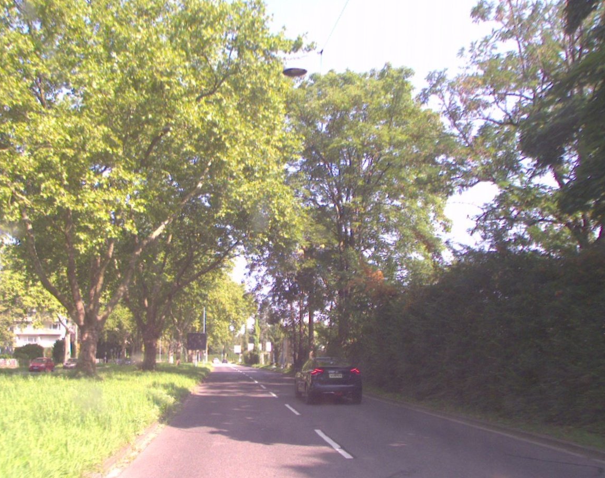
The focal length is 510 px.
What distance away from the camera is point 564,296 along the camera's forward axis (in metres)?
10.2

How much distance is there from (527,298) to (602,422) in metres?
2.45

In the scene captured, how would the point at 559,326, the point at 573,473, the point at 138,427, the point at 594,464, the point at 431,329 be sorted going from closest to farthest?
1. the point at 573,473
2. the point at 594,464
3. the point at 138,427
4. the point at 559,326
5. the point at 431,329

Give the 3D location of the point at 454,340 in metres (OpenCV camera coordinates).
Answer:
(3.78, 2.60, 13.45)

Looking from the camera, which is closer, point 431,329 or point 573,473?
point 573,473

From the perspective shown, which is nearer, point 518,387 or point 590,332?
point 590,332

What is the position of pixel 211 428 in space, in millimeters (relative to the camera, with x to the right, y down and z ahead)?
(-2000, 4090, 10518)

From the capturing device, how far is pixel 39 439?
6.24 meters

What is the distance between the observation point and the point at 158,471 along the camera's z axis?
21.2 feet

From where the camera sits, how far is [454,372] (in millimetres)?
13531

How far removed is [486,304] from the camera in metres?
12.3

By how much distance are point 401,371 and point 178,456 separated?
11123mm

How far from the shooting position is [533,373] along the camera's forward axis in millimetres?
10675

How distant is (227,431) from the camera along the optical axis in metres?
10.3

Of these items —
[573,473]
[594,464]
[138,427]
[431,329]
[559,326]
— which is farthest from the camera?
[431,329]

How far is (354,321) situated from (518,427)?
1592 cm

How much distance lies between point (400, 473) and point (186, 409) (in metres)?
9.32

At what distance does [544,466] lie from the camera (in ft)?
24.1

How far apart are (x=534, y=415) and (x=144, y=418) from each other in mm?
7821

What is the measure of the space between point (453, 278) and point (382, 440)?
5702 mm

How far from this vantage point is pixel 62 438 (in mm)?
6052

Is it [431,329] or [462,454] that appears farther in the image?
[431,329]

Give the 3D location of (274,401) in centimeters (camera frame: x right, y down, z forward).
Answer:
(-100, 557, 1715)
